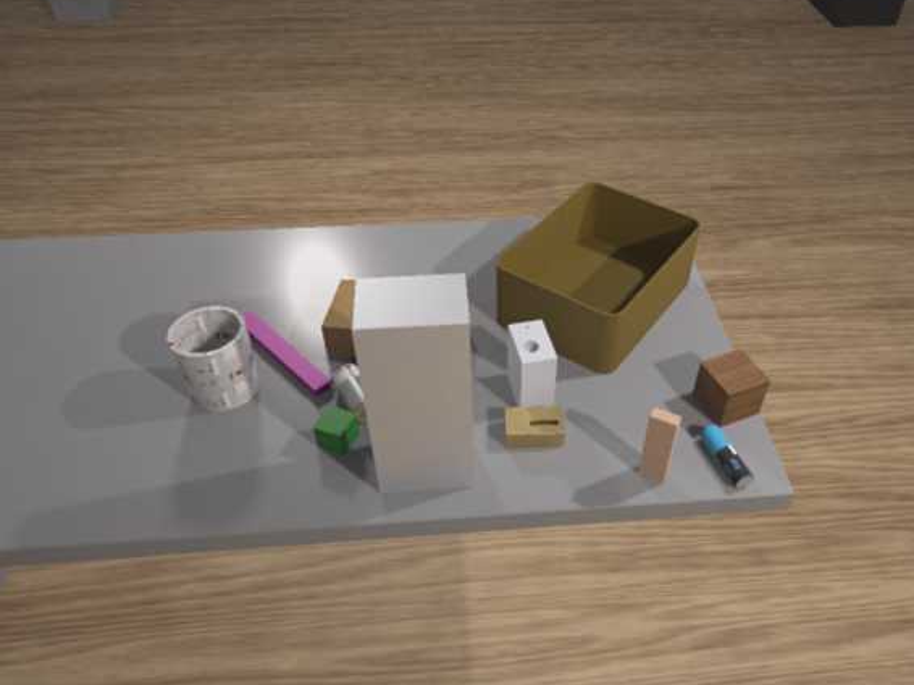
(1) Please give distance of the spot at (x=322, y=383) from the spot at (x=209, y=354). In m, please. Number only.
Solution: 0.127
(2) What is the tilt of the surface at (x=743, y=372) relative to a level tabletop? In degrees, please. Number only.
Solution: 0
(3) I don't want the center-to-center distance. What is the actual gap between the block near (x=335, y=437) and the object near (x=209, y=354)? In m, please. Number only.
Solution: 0.103
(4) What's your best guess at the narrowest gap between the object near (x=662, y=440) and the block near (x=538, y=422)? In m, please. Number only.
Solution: 0.082
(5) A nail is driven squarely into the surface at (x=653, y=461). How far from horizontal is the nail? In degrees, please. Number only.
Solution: 0
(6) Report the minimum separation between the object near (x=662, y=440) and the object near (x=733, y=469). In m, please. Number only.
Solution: 0.053
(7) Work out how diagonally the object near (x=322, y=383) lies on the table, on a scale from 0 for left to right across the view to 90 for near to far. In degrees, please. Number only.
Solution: 48
